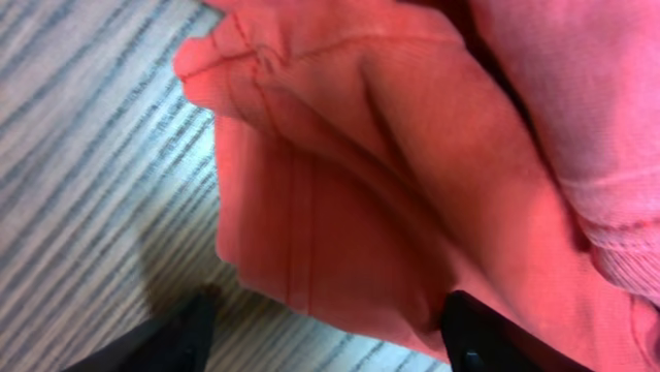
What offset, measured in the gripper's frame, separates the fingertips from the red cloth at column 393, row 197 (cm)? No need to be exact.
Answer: right by 2 centimetres / up by 3 centimetres / forward by 1 centimetre
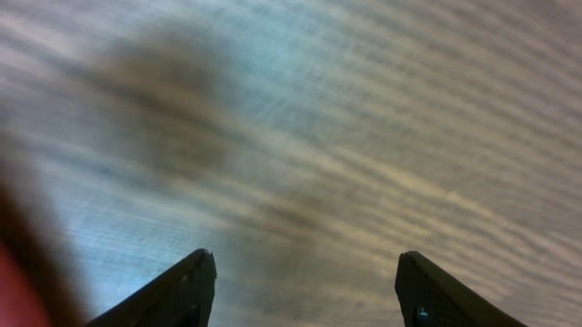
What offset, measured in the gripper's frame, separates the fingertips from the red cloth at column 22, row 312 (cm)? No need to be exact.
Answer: left by 10 centimetres / down by 3 centimetres / forward by 0 centimetres
